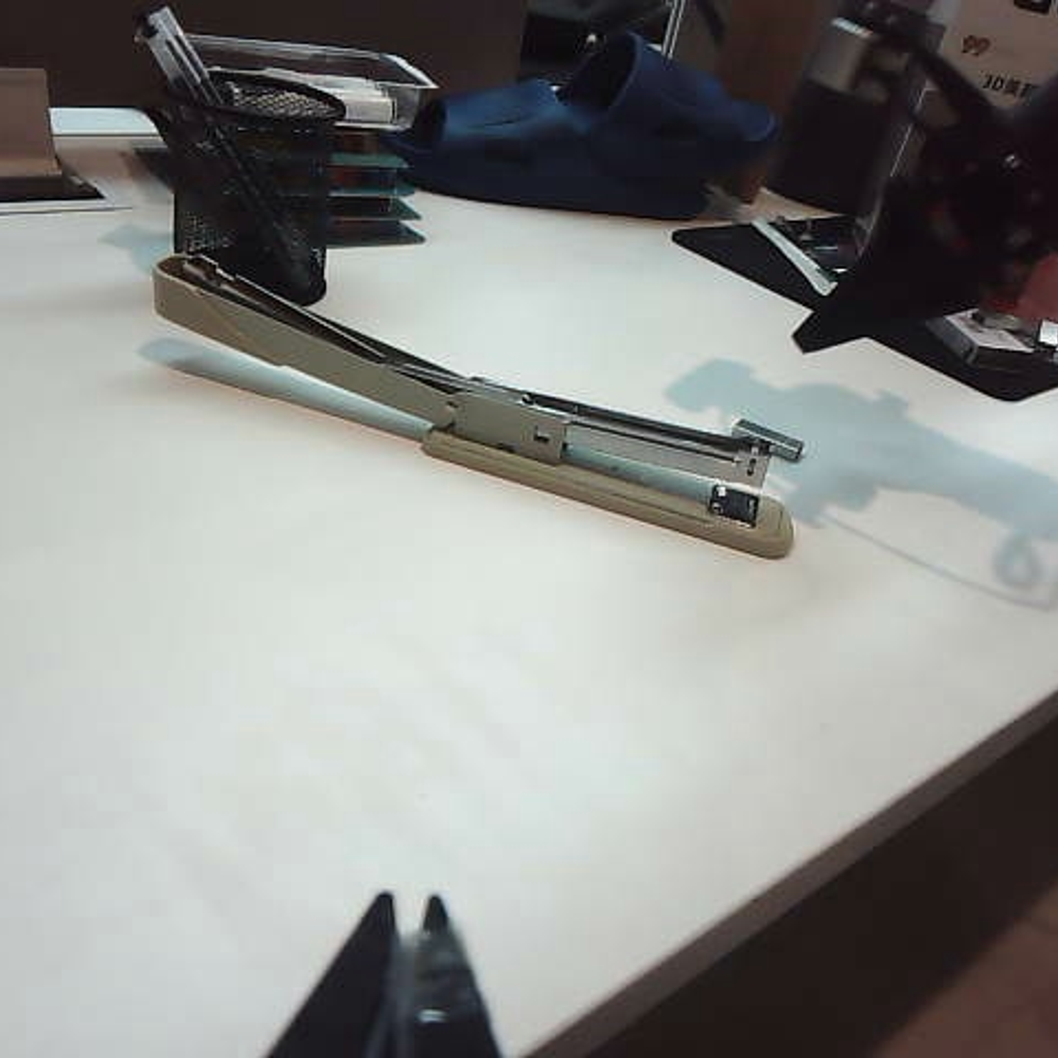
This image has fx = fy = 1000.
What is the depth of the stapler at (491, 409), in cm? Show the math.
Physical size: about 28.2 cm
Edges: (158, 308), (761, 492)
Size in the image = sqrt((761 - 158)^2 + (492 - 308)^2) = 630 px
Depth = focal length * physical size / size in the image = 1000 * 28.2 / 630 = 44.8 cm
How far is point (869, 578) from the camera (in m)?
0.411
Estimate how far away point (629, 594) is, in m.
0.374
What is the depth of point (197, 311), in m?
0.439
